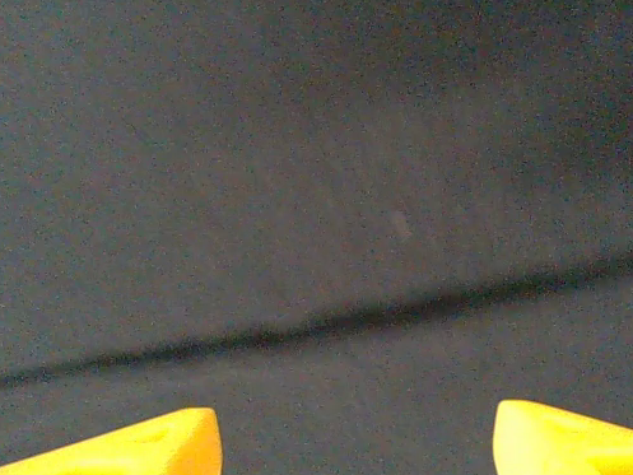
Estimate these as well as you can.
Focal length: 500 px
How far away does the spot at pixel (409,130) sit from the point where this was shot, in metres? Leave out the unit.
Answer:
0.137
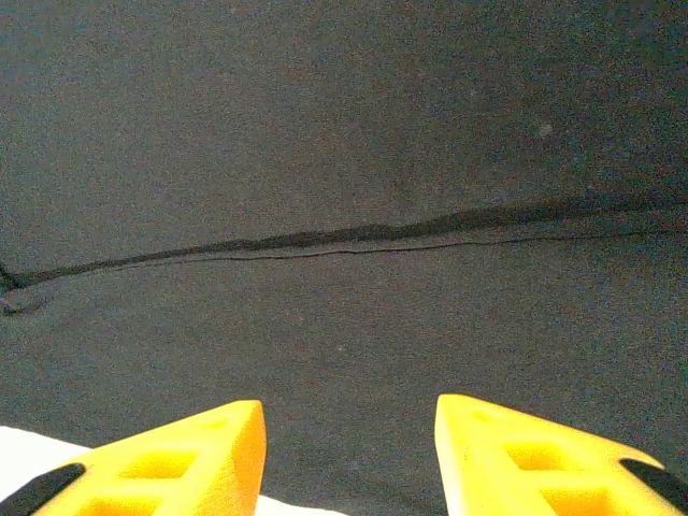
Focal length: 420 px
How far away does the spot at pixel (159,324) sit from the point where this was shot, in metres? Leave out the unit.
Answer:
0.236
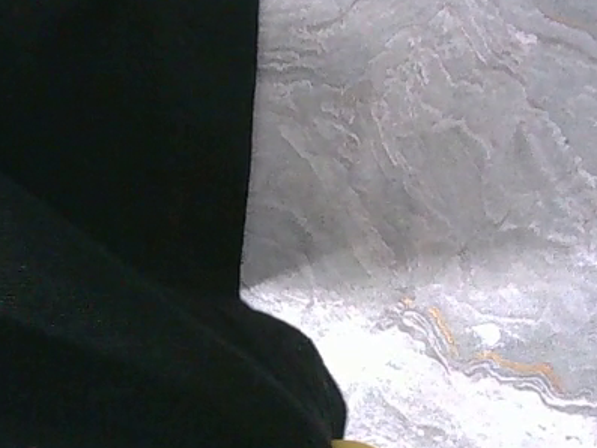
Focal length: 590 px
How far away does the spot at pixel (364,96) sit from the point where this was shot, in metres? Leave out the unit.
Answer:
0.128
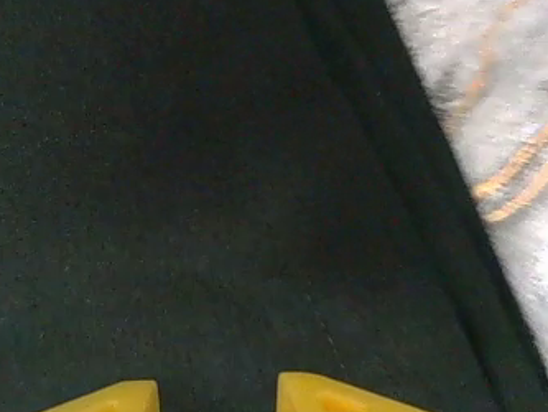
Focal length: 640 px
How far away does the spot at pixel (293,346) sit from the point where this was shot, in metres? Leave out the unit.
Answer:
0.126
